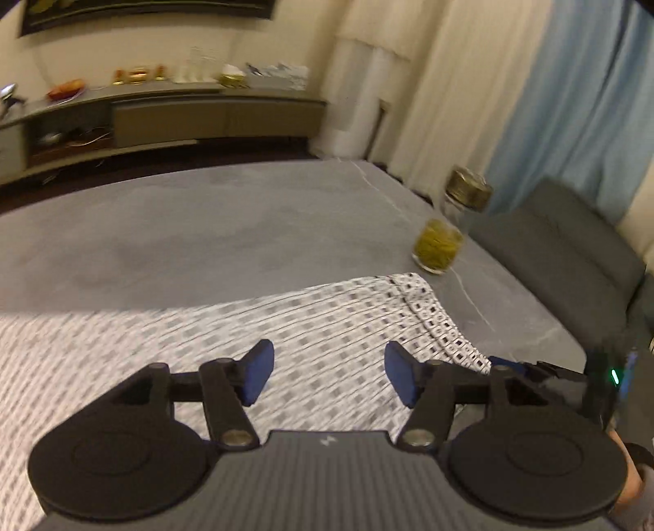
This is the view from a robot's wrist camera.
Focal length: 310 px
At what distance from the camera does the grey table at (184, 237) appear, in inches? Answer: 15.2 inches
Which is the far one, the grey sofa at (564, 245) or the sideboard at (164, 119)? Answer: the sideboard
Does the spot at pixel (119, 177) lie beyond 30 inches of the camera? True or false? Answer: true
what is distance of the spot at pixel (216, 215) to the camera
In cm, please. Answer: 44.0 centimeters
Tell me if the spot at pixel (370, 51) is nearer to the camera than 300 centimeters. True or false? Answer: true
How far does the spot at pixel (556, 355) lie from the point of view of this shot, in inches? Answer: 15.4 inches
